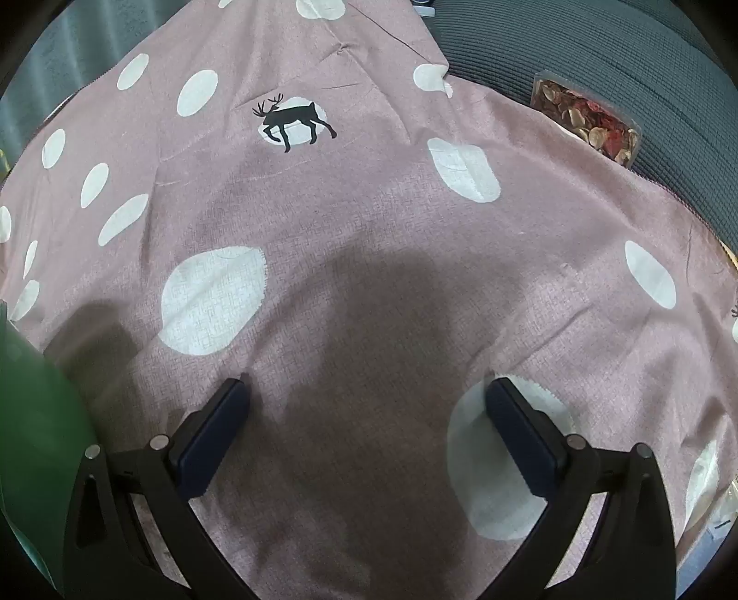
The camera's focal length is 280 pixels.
Does the gap between the lens and the spot at pixel column 356, row 334 exceed 20 cm?
Answer:
No.
Based on this photo, what's the distance between the spot at pixel column 161, row 177 and the spot at pixel column 277, row 446? Answer in a sentence.
Answer:
Taking depth into account, the spot at pixel column 161, row 177 and the spot at pixel column 277, row 446 are 32.5 cm apart.
Guess how far the spot at pixel column 148, row 198 is from the lens. Answer in a sentence.
Answer:
The spot at pixel column 148, row 198 appears at a camera distance of 22.6 cm.
Is the spot at pixel column 230, row 370 nearer the camera than the spot at pixel column 334, row 461, or is it the reverse? Answer in a sentence.
Answer:
In the comparison between the spot at pixel column 230, row 370 and the spot at pixel column 334, row 461, the closer to the camera is the spot at pixel column 334, row 461.
